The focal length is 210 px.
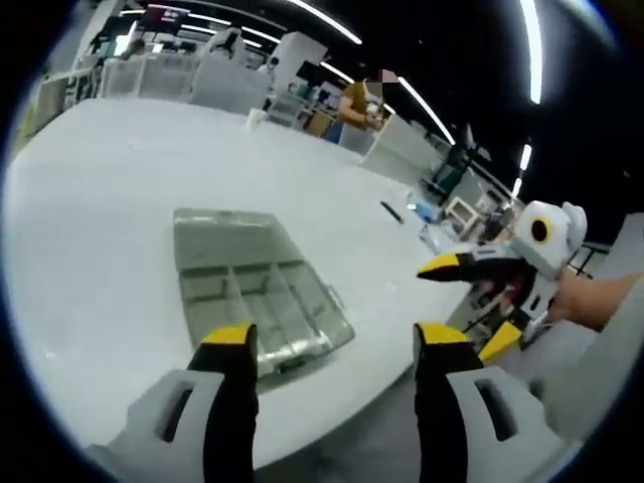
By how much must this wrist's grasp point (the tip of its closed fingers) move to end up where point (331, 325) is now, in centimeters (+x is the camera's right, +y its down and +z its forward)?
(0.4, 5.3, 10.8)

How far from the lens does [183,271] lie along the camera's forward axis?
0.17 m

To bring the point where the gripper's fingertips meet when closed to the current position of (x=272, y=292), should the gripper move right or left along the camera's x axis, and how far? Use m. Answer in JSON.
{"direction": "left", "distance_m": 0.067}

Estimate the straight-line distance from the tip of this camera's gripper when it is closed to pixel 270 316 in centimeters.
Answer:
13.9

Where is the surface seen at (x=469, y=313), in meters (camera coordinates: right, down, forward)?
(1.986, 1.114, 2.439)

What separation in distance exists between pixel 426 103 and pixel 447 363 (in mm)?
5618

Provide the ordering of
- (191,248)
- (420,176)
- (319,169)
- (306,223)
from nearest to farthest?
(191,248), (306,223), (319,169), (420,176)

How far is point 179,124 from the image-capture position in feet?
1.65

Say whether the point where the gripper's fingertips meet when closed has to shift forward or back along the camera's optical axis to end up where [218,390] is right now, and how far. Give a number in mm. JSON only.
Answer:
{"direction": "back", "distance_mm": 75}

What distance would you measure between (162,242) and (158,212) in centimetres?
6.3

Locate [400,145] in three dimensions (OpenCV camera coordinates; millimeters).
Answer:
(451, -575, 1230)

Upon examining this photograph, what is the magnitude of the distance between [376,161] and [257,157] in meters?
0.85

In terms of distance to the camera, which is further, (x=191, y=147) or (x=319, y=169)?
(x=319, y=169)

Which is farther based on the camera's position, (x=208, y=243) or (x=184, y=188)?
(x=184, y=188)

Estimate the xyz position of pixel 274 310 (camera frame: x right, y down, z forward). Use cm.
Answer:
(-6.9, 9.2, 24.5)

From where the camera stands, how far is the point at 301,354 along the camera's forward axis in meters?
0.17

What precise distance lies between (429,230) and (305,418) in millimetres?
739

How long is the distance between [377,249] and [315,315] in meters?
0.28

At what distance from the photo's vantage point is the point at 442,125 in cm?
447.3

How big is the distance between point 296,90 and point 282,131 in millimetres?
3256

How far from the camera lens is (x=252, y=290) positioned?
246mm

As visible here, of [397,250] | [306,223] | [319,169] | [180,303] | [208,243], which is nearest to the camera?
[180,303]

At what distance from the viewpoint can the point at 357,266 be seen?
408 mm

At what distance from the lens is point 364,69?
11.859 ft

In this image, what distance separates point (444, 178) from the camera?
1.96 meters

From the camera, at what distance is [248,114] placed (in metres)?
1.12

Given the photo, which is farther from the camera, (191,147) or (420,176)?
(420,176)
